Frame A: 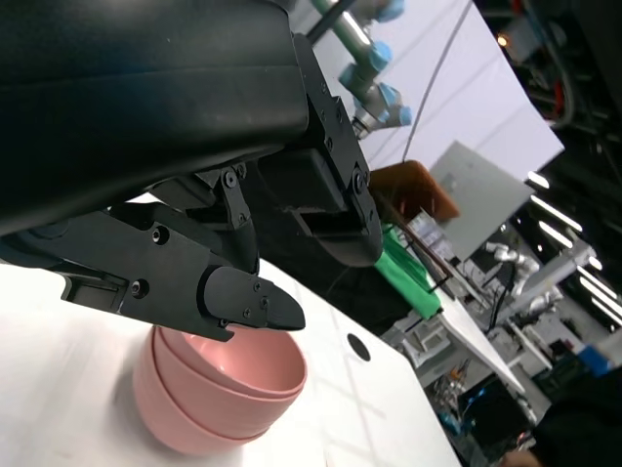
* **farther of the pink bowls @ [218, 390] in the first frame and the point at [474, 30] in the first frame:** The point at [474, 30] in the first frame.
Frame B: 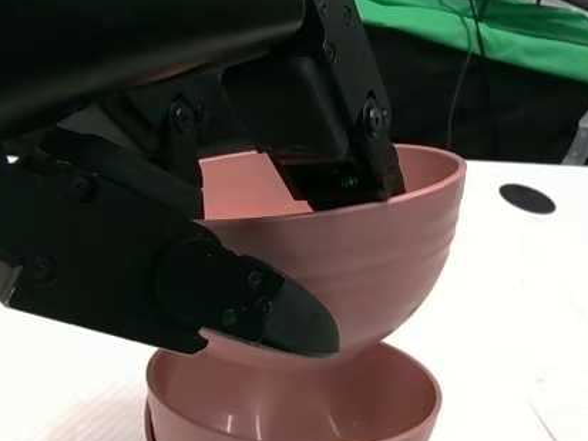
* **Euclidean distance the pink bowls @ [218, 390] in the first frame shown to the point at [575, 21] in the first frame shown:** 296 centimeters.
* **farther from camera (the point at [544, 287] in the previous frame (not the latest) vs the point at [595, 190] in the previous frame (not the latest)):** The point at [595, 190] in the previous frame (not the latest).
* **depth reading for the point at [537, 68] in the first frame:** 280 centimeters.
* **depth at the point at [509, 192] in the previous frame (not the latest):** 142 centimeters.
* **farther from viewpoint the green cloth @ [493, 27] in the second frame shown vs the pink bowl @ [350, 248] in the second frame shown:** The green cloth.
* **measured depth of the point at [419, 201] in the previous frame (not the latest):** 114 centimeters.
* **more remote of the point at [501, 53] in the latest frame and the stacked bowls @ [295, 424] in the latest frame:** The point at [501, 53] in the latest frame.
